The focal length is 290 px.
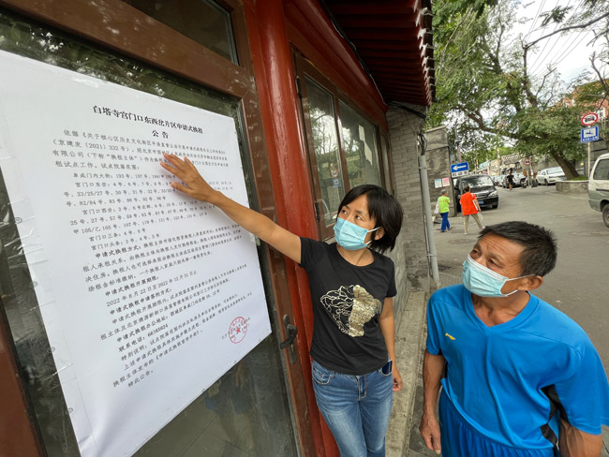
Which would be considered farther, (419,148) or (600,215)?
(600,215)

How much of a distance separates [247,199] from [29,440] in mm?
925

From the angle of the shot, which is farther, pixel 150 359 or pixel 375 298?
pixel 375 298

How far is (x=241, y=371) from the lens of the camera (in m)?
1.22

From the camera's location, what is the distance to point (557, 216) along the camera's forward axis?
9594mm

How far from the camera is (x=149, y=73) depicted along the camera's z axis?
926 mm

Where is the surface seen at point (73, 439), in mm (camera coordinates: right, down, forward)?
(-543, 497, 670)

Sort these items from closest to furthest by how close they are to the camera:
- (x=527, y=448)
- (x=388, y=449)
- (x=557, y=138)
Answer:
(x=527, y=448)
(x=388, y=449)
(x=557, y=138)

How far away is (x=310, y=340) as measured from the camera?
1585mm

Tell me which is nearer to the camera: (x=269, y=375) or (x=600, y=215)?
(x=269, y=375)

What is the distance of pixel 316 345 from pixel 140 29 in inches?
57.8

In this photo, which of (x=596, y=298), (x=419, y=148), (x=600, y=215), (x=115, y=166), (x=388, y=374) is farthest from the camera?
(x=600, y=215)

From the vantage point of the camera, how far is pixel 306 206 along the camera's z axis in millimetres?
1540

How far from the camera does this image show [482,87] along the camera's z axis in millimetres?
14211

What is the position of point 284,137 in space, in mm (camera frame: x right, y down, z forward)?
(-102, -464, 1448)

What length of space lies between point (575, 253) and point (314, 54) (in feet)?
23.3

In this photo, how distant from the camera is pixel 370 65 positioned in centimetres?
291

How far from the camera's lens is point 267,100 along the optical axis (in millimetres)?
1427

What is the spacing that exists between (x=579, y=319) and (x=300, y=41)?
15.2 ft

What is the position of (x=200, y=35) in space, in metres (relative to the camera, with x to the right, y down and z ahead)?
(-0.43, -0.80, 1.17)

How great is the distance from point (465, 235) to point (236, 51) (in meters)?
9.73

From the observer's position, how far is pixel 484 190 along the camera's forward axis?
1370cm

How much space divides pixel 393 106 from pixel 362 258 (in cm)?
403
